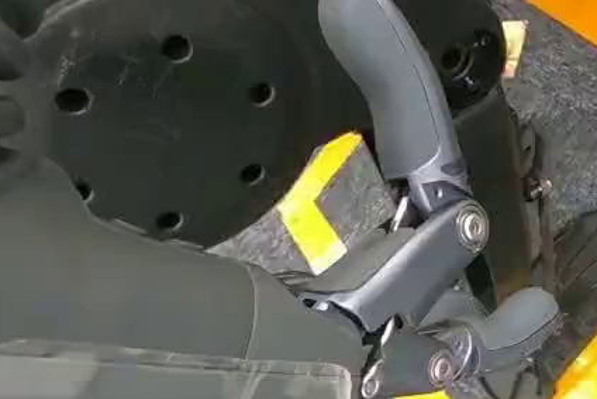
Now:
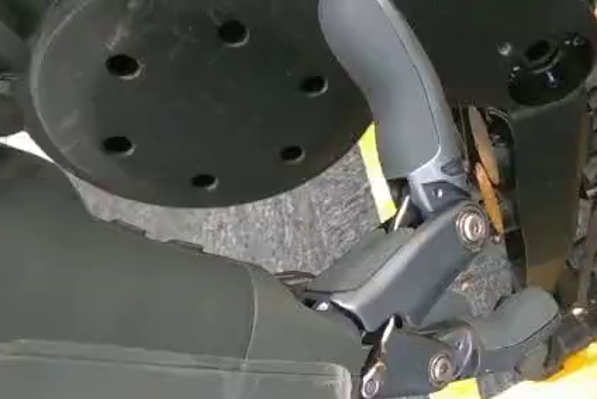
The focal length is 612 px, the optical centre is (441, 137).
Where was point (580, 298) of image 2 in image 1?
hidden
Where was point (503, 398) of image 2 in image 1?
out of view
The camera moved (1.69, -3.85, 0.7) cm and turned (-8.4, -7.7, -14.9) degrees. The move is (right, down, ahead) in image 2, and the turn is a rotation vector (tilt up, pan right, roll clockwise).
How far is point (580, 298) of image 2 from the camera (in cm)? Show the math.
Match in image 1: hidden, so can't triangulate
Depth ≈ 56.1 cm
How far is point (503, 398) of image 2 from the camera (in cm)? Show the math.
Match in image 1: out of view, so can't triangulate
Depth ≈ 65.6 cm
